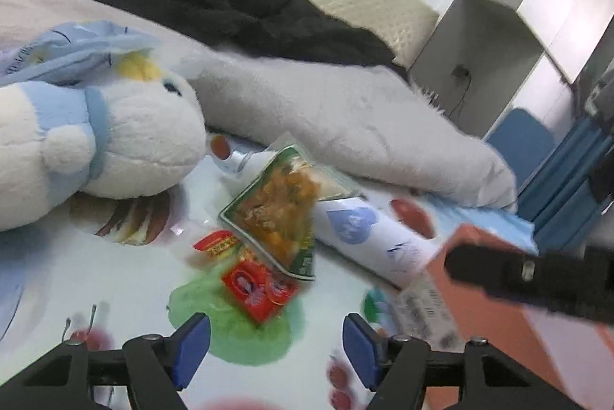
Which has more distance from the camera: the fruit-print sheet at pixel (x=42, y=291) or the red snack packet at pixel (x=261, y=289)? red snack packet
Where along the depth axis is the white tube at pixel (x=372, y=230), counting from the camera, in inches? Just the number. 13.1
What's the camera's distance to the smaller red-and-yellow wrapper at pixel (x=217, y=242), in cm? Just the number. 27.3
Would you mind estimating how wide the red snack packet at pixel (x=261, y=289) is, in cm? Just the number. 4.7
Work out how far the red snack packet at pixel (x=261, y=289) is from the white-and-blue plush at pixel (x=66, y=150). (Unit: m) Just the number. 0.161
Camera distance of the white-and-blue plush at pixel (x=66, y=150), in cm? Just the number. 17.3
